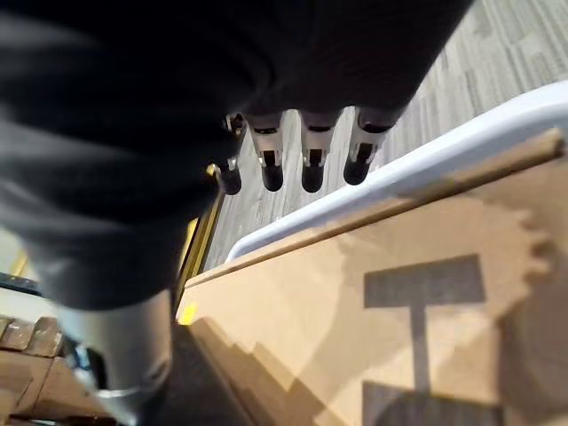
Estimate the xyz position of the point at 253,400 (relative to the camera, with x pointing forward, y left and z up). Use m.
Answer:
(0.203, 0.011, -0.124)

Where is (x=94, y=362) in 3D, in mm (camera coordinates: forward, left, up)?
(67, 41, -32)

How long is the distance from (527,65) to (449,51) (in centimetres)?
25.8

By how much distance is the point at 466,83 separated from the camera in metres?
0.790

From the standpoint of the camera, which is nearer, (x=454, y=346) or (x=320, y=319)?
(x=454, y=346)

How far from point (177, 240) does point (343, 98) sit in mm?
67

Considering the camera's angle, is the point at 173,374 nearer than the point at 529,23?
Yes

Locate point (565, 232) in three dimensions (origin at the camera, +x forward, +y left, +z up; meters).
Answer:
(0.101, -0.109, -0.002)

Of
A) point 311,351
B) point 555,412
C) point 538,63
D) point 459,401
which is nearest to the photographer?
point 555,412

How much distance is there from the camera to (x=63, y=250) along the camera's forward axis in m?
0.053

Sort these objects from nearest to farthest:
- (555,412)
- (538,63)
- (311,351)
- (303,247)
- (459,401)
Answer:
(555,412)
(459,401)
(311,351)
(303,247)
(538,63)

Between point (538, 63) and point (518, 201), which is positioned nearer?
point (518, 201)

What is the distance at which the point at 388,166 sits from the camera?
0.236 m

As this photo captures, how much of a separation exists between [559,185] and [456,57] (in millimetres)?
999

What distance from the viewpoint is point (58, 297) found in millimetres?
59

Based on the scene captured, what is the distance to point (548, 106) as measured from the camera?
150mm

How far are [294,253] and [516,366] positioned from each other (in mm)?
151

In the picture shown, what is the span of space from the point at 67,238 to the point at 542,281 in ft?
0.482

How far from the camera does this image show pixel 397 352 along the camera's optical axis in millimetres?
136

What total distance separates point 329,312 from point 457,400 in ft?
0.258

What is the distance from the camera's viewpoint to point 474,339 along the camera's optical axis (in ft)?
0.370

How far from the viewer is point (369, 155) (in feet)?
0.450

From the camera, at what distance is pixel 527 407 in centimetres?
9.3
